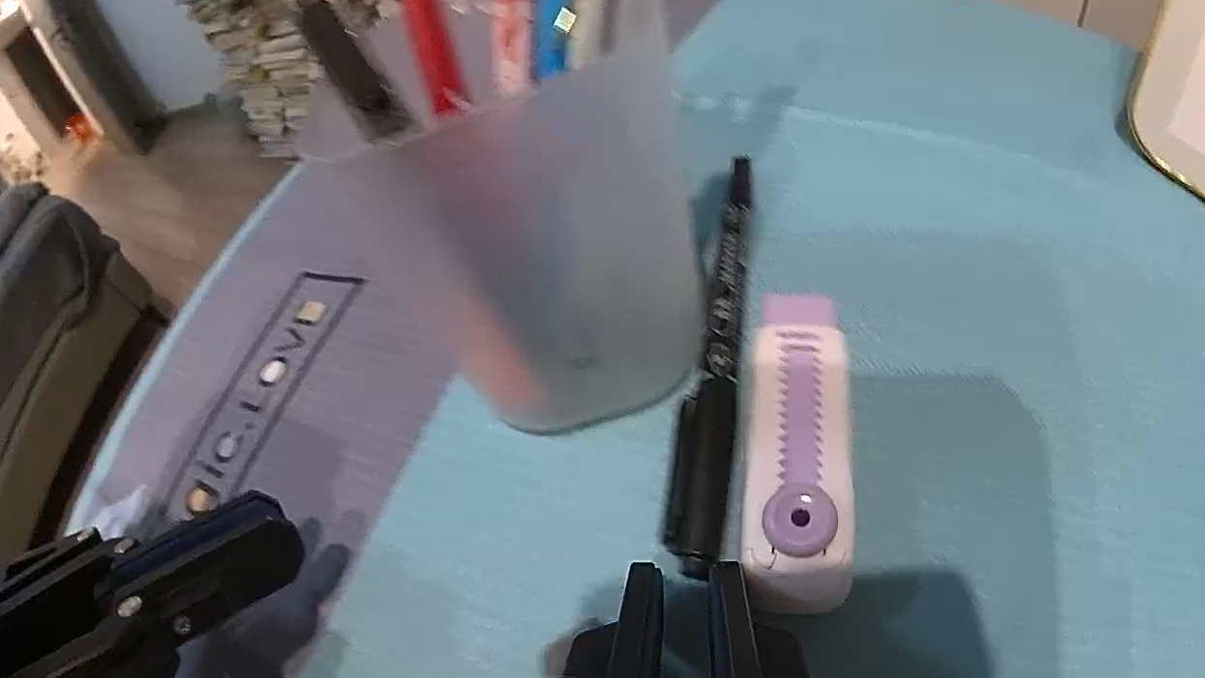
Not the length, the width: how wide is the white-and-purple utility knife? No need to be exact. 2cm
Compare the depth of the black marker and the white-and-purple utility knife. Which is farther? the black marker
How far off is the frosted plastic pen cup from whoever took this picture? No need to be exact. 10cm
